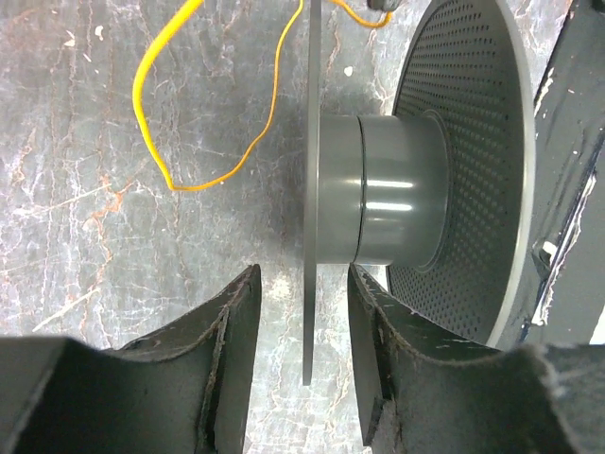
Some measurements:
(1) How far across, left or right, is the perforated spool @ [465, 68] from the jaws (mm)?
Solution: I'd say 66 mm right.
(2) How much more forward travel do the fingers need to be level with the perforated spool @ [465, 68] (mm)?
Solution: 62 mm more.
